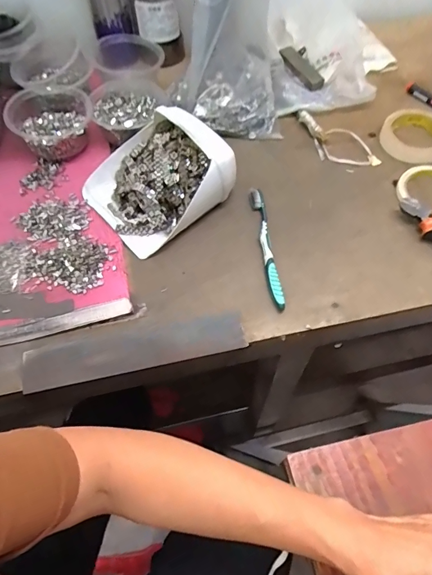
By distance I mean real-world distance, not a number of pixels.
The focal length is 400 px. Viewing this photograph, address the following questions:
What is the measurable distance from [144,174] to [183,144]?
0.208ft

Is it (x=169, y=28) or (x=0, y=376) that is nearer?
(x=0, y=376)

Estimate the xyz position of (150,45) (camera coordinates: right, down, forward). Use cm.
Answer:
(-11.6, -43.0, 71.3)

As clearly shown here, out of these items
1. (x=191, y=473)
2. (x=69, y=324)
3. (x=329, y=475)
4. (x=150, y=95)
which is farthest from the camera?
(x=150, y=95)

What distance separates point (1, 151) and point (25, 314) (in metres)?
0.277

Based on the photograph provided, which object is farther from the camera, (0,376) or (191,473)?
(0,376)

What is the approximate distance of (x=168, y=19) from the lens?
68.9cm

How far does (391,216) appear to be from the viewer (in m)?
0.544

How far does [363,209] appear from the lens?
1.810 feet

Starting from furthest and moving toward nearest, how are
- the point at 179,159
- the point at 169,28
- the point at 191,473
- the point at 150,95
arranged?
the point at 169,28 → the point at 150,95 → the point at 179,159 → the point at 191,473

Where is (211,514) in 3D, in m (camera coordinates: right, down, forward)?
(-0.003, 0.176, 0.312)

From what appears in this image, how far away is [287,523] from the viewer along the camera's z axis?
29.8 cm

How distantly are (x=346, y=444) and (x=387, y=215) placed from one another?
30.3 cm

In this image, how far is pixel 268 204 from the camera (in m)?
0.545

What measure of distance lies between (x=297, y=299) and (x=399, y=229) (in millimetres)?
180

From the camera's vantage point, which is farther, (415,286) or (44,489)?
(415,286)

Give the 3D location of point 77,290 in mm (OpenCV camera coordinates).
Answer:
(-167, 4, 485)

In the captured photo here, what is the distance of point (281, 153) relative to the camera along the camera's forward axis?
608mm

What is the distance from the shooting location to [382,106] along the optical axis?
635 millimetres

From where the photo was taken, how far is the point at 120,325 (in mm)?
475

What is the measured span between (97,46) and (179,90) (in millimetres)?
206

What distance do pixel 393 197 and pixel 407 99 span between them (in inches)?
8.31

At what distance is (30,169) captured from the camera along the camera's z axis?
0.588m
